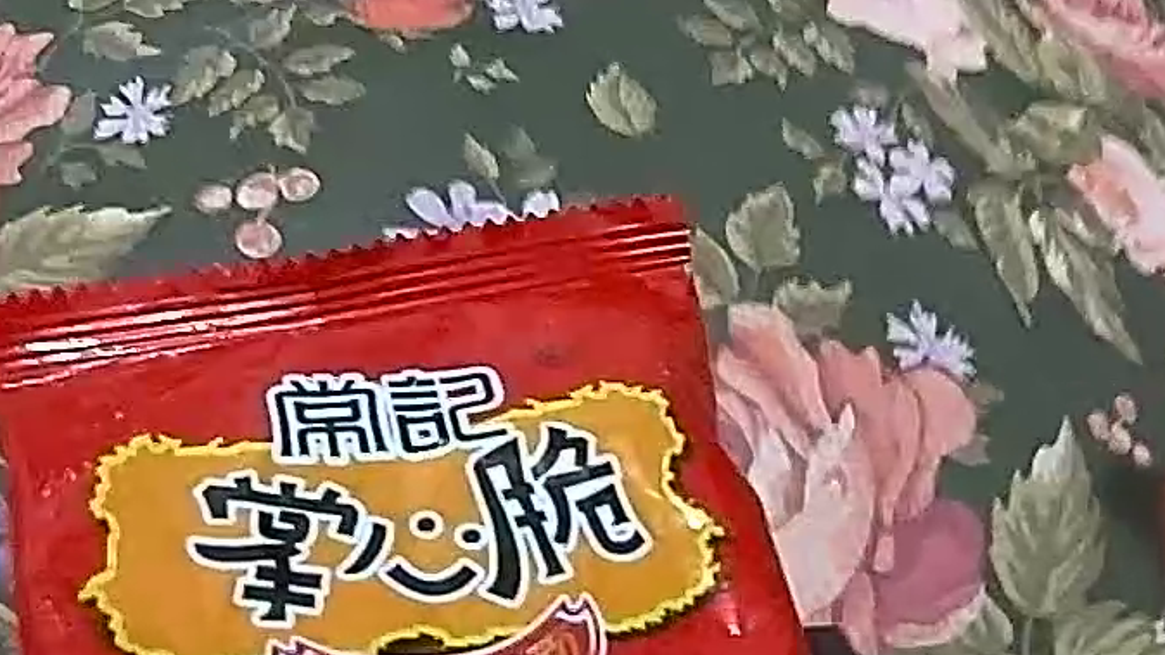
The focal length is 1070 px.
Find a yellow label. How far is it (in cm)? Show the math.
Position in the image: (407, 505)
Edge pixels: (108, 538), (675, 483)
Apparent span = √((675 − 108)² + (538 − 483)²) = 570 px
Real span ≈ 5.9 cm
Depth = focal length × real span ÷ apparent span = 1070 × 5.9 ÷ 570 = 11.1 cm
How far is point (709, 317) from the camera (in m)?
0.153
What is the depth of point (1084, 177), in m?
0.183
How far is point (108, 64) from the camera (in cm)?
18.1
